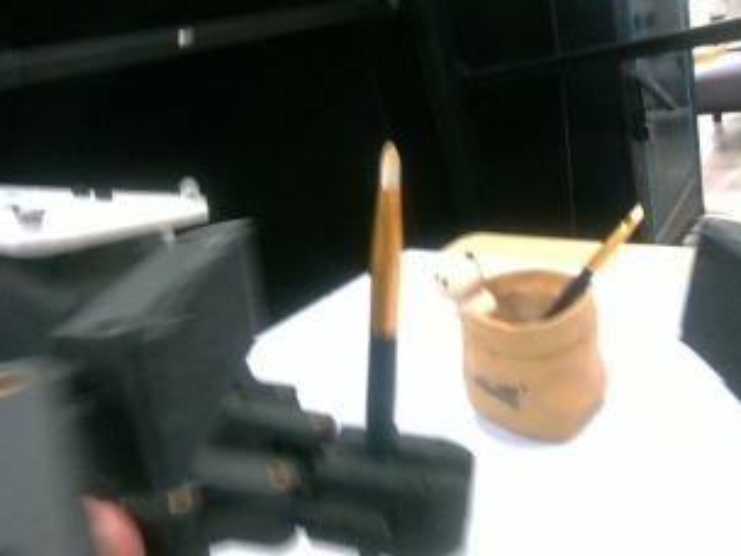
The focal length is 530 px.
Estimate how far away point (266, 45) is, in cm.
113.7
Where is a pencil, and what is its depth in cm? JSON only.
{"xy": [386, 237], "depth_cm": 12.3}
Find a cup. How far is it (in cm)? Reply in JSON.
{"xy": [532, 364], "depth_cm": 27.1}
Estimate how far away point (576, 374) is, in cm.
27.8
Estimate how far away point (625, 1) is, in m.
1.328
